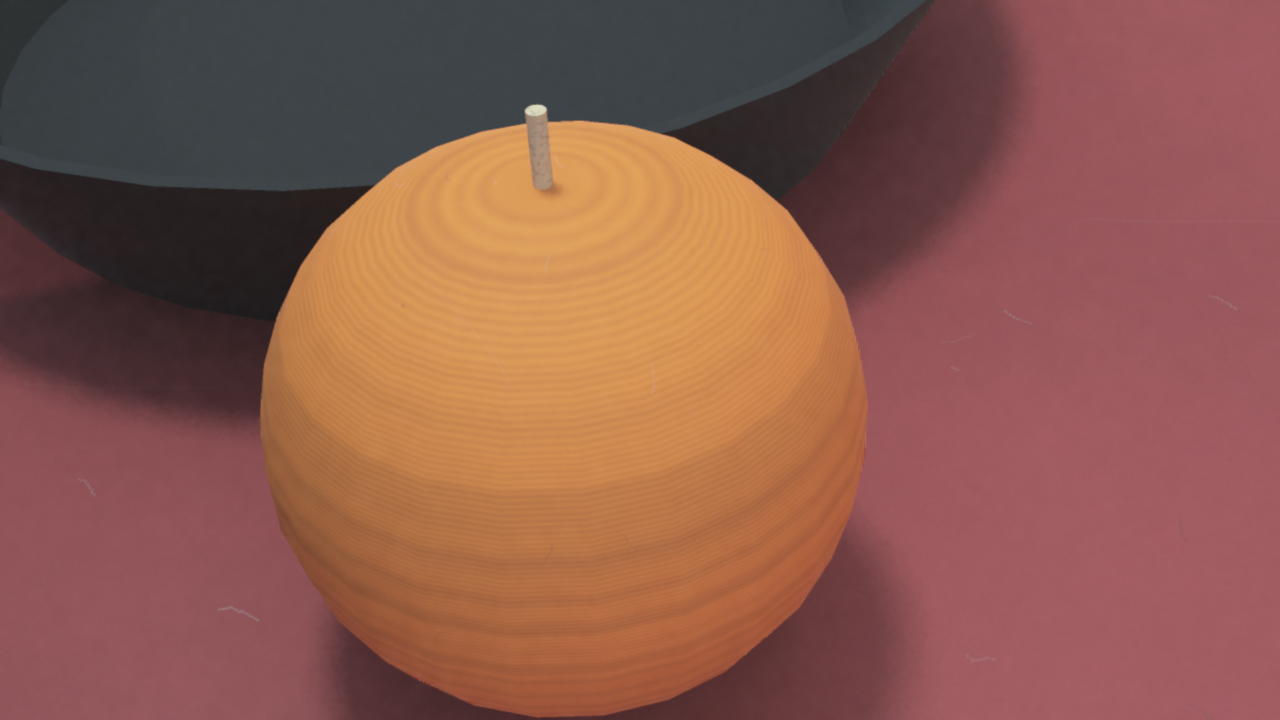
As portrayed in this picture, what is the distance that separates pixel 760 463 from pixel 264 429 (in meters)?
0.07

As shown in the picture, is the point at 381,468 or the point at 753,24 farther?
the point at 753,24

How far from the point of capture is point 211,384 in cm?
29.0

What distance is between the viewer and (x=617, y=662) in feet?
0.65

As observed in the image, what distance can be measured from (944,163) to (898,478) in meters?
0.09

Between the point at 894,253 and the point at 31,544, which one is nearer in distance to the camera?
the point at 31,544

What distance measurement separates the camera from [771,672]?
0.773 feet

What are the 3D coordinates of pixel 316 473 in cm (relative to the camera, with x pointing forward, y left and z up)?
(19.7, 3.8, -1.3)

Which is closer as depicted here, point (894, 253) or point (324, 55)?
point (894, 253)

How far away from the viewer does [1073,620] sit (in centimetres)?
24.0

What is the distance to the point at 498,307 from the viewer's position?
18.9cm

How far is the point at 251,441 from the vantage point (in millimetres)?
279

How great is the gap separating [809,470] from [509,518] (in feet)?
0.12

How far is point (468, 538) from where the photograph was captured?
188 mm

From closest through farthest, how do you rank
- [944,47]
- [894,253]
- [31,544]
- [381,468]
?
[381,468] → [31,544] → [894,253] → [944,47]

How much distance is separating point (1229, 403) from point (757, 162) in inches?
3.49

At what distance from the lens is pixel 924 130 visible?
0.34 meters

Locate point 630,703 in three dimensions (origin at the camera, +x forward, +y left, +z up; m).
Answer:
(0.211, 0.001, -0.043)

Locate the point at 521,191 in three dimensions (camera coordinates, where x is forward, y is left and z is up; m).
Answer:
(0.200, 0.014, 0.020)

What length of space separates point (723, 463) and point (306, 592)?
0.09 metres

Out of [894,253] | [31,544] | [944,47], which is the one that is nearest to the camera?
[31,544]

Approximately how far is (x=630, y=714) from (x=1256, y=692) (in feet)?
0.28

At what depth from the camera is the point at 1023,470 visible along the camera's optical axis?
265 millimetres
